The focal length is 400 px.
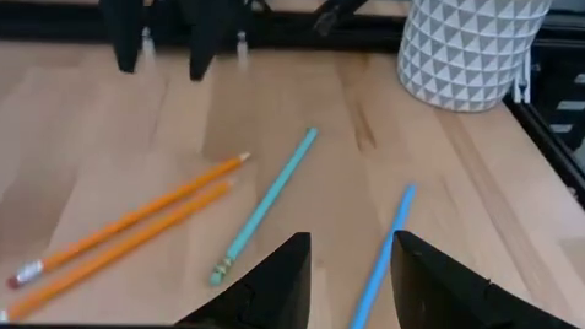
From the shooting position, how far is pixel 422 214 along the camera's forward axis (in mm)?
309

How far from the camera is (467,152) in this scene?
36.9cm

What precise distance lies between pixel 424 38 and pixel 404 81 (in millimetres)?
60

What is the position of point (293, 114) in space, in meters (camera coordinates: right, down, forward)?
(0.002, -0.049, 0.399)

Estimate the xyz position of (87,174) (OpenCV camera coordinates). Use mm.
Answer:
(-163, 9, 325)

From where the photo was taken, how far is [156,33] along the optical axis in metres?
0.473

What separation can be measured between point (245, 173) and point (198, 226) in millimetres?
64

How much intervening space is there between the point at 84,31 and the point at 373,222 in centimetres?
40.4

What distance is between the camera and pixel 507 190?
0.333 m

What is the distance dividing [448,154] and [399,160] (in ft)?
0.167

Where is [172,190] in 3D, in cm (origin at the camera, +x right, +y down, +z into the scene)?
(-9.3, 2.1, 31.6)

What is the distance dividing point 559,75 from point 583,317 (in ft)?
1.310

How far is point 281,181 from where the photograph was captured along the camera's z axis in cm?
32.5

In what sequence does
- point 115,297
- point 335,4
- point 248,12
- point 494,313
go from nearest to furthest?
point 494,313, point 115,297, point 335,4, point 248,12

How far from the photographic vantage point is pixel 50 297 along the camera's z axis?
0.246 meters

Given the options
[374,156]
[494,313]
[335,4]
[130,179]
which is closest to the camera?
[494,313]

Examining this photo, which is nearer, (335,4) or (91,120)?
(91,120)

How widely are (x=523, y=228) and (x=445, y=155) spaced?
0.312ft

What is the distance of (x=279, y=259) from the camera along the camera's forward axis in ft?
0.277

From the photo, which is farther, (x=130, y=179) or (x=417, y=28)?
(x=417, y=28)

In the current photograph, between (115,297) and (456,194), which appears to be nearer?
(115,297)

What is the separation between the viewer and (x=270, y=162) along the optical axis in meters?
0.345

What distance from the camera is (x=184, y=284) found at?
0.256 meters
